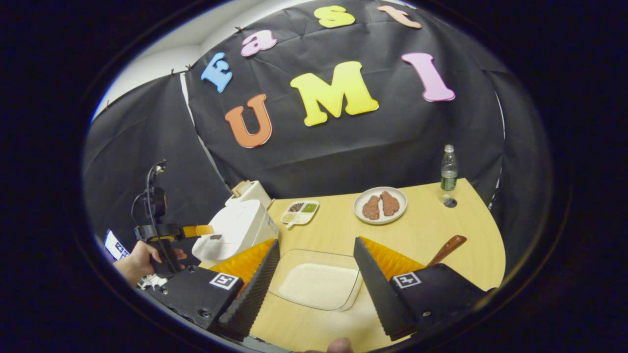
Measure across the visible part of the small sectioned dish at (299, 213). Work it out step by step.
Real size ≈ 16.7 cm
Opposite edges: (281, 217), (318, 208)
Size in pixels = √((318 - 281)² + (217 - 208)²) = 38 px
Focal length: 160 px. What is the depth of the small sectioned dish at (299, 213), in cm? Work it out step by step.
Distance = focal length × real size / size in pixels = 160 × 16.7 / 38 = 70.3 cm
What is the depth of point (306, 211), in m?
0.654
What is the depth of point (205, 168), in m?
0.814
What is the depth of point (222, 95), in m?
0.677
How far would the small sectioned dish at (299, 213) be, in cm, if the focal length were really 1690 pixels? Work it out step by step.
Distance = focal length × real size / size in pixels = 1690 × 16.7 / 38 = 742.7 cm
